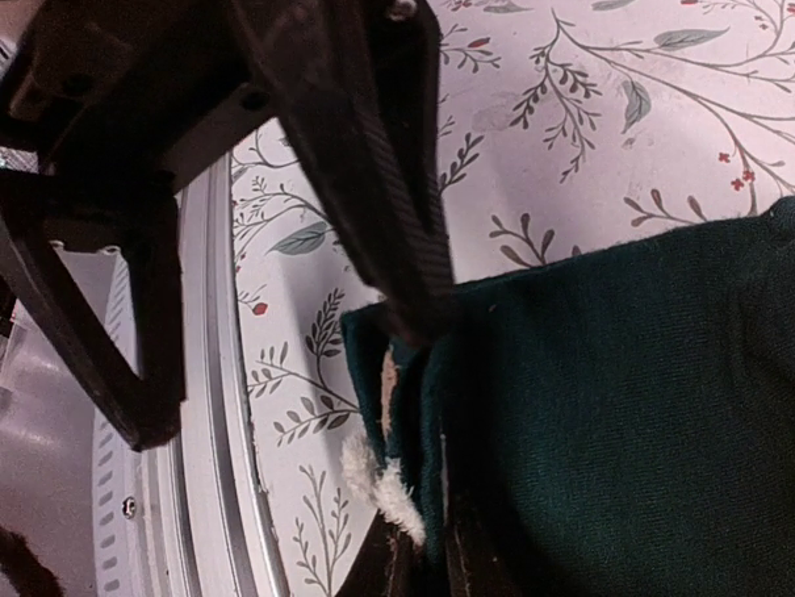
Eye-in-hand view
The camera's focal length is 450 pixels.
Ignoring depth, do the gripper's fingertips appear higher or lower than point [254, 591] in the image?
In the image, the gripper's fingertips appear higher than point [254, 591].
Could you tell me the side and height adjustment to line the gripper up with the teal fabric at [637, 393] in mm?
Shift 41 millimeters to the right and 33 millimeters up.
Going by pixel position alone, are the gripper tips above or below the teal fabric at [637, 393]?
The gripper tips appear below the teal fabric at [637, 393] in the picture.
